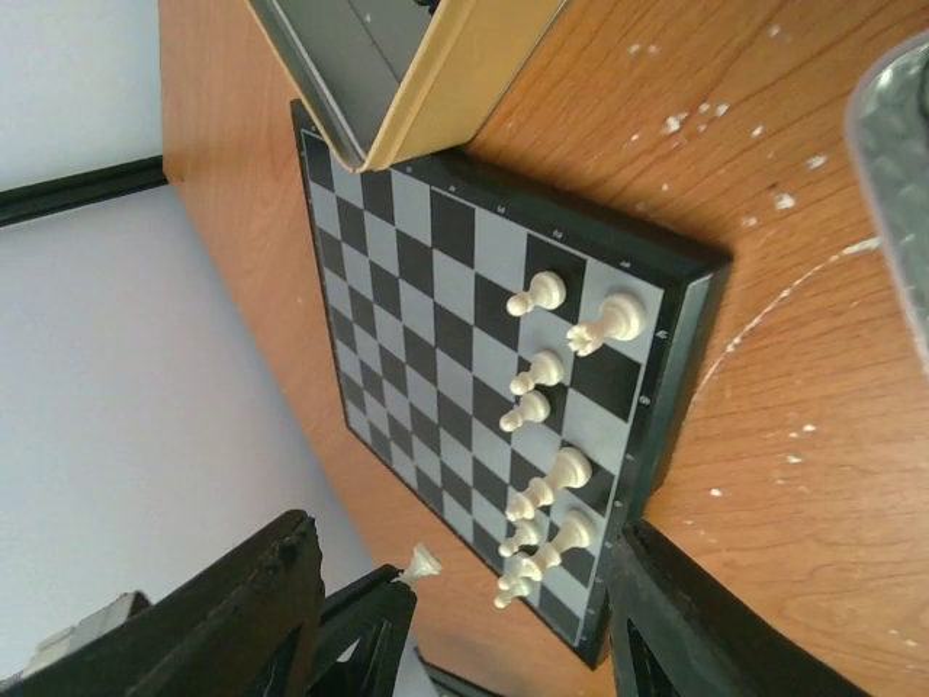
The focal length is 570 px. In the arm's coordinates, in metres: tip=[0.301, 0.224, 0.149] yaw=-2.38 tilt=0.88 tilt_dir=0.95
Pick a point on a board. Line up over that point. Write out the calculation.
Board: pixel (427, 243)
Spot straight below the gripper: (830, 272)
Gap right in the image ≈ -0.174 m
Gap up in the image ≈ -0.047 m, after correcting for the viewing angle (in raw pixels, the point is above the landing spot)
Image right, in the arm's axes = (cos(yaw), sin(yaw)) = (cos(-2.38), sin(-2.38)) = (-0.724, -0.690)
Image up, in the arm's axes = (-sin(yaw), cos(yaw)) = (0.690, -0.724)
Move = gap right * image right + gap up * image up = -0.174 * (-0.724, -0.690) + (-0.047) * (0.690, -0.724) = (0.094, 0.154) m
Target = tip + move = (0.301, 0.224) + (0.094, 0.154) = (0.395, 0.378) m
Distance to move = sqrt(0.094^2 + 0.154^2) = 0.180 m
Lined up to begin with (within 0.02 m)? 0.180 >= 0.02, so no
